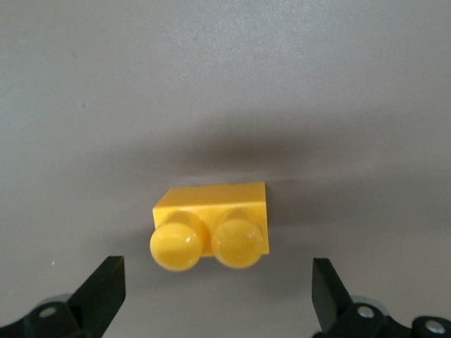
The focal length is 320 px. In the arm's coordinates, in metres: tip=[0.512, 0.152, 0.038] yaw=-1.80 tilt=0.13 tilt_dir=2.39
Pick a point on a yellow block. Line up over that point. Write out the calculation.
Yellow block: pixel (218, 220)
Going straight down, the gripper lands at: (219, 264)
Gap right in the image ≈ -0.002 m
Gap up in the image ≈ 0.020 m
Image right, in the arm's axes = (cos(yaw), sin(yaw)) = (cos(-1.80), sin(-1.80)) = (-0.227, -0.974)
Image up, in the arm's axes = (-sin(yaw), cos(yaw)) = (0.974, -0.227)
Move = gap right × image right + gap up × image up = -0.002 × (-0.227, -0.974) + 0.020 × (0.974, -0.227) = (0.020, -0.003) m
New position = tip + move = (0.512, 0.152) + (0.020, -0.003) = (0.532, 0.149) m
Length of the move = √(0.020² + (-0.003)²) = 0.02022 m
Already lined up (within 0.02 m)? 0.02022 ≥ 0.02, so no
